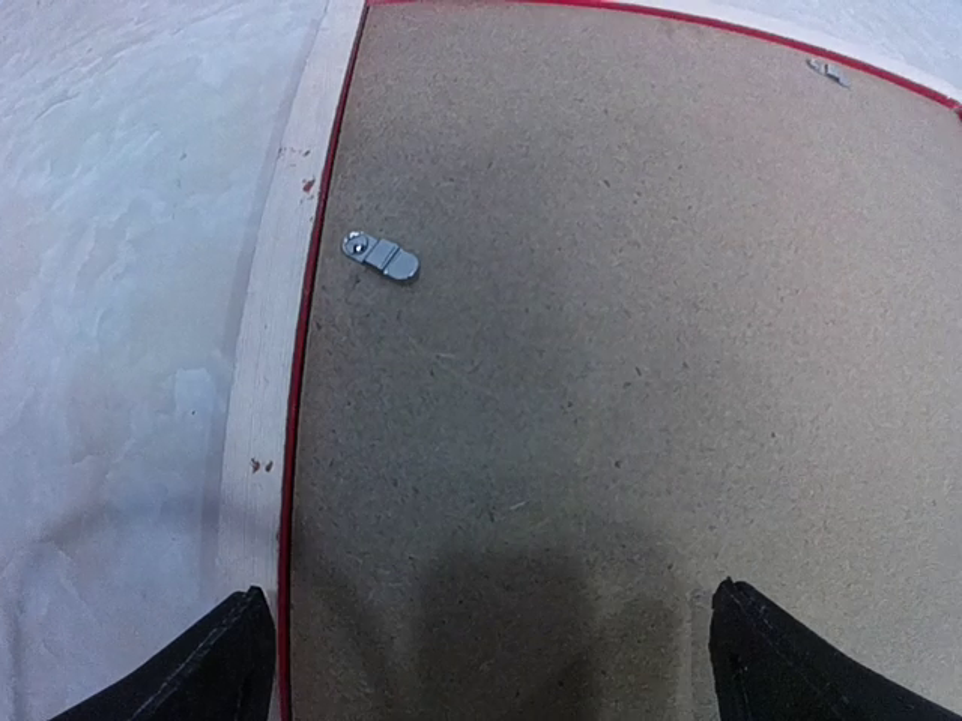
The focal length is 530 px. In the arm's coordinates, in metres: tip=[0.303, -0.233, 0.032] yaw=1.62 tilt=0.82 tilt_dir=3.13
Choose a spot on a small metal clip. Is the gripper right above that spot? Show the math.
Small metal clip: at (385, 256)
Spot straight below the gripper: (484, 615)
Error right in the picture ≈ -0.024 m
Error up in the picture ≈ 0.089 m
Picture right, in the arm's axes = (cos(yaw), sin(yaw)) = (cos(1.62), sin(1.62)) = (-0.049, 0.999)
Picture up, in the arm's axes = (-sin(yaw), cos(yaw)) = (-0.999, -0.049)
Move = error right × picture right + error up × picture up = -0.024 × (-0.049, 0.999) + 0.089 × (-0.999, -0.049) = (-0.088, -0.028) m
New position = tip + move = (0.303, -0.233) + (-0.088, -0.028) = (0.215, -0.261) m
Distance to move = √((-0.088)² + (-0.028)²) = 0.092 m
Lined up (within 0.02 m)? 0.092 ≥ 0.02, so no
